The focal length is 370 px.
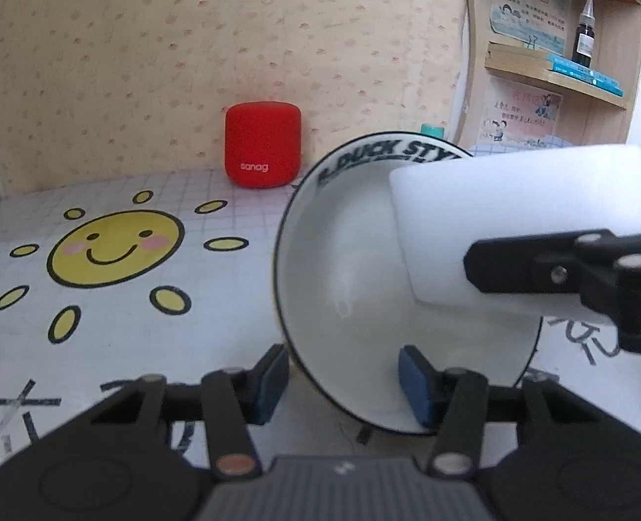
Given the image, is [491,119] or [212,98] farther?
[491,119]

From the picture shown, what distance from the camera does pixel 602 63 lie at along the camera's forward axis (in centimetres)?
32.4

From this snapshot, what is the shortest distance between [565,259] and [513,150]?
43.8 centimetres

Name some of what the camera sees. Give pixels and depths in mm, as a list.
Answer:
- gridded white table (149, 339): 180 mm

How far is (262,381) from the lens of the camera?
0.103 m

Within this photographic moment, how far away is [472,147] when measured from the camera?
0.434 m

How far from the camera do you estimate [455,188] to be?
124 mm

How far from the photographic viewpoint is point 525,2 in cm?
32.5

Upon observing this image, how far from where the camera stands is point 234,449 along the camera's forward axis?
0.063m

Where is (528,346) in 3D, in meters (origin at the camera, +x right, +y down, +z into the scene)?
(0.084, 0.035, 0.128)

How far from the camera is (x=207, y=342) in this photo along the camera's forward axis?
0.182 metres

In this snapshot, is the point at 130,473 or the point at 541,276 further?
the point at 541,276

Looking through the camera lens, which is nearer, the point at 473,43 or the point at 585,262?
the point at 585,262

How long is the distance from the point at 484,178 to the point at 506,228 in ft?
0.062

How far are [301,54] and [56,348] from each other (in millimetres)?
355

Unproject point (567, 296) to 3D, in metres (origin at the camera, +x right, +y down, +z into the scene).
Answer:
(0.078, 0.011, 0.097)

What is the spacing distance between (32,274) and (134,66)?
239 millimetres

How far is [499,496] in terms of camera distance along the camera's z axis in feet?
0.148
